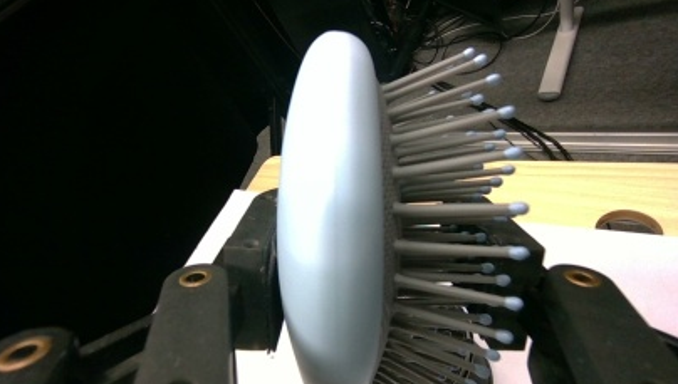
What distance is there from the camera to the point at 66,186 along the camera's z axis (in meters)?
1.015

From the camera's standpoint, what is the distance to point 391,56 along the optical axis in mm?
1678

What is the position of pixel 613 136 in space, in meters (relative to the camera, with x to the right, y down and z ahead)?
(0.814, -0.164, 1.080)

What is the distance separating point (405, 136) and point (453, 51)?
1.787 meters

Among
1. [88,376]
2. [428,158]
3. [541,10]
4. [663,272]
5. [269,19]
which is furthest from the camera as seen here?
[541,10]

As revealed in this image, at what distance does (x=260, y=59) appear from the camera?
1410mm

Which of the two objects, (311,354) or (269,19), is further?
(269,19)

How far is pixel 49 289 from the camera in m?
1.001

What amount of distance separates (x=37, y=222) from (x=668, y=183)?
1.292 meters

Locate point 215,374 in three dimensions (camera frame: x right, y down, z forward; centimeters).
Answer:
(-1.6, 2.4, 4.8)

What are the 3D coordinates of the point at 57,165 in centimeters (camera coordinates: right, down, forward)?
(-77.8, -7.4, 99.6)

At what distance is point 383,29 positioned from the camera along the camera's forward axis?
1.636 meters

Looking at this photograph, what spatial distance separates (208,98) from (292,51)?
1.321 feet

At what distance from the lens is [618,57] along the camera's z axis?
1246 mm

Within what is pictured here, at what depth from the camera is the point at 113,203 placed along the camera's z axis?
1.120m

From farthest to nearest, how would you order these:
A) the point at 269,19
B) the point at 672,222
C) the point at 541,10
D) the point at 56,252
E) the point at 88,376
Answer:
the point at 541,10, the point at 269,19, the point at 56,252, the point at 672,222, the point at 88,376

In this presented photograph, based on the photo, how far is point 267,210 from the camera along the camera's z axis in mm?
93

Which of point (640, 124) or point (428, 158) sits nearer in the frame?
point (428, 158)

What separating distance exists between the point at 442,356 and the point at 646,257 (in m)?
0.318

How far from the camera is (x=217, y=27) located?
1326 mm

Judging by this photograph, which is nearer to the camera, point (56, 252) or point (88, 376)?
point (88, 376)

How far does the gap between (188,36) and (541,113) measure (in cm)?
126.0

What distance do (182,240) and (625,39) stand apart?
5.682 ft
